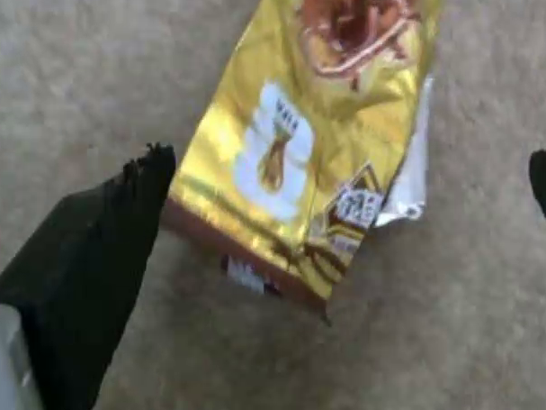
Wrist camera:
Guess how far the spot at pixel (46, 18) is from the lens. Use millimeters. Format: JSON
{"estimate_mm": 159}
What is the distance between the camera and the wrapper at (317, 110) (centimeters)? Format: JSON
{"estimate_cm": 13.9}
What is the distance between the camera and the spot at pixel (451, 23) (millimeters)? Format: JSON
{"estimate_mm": 179}
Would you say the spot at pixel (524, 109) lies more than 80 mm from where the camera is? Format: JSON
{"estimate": true}
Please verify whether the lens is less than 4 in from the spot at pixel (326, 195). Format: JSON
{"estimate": false}
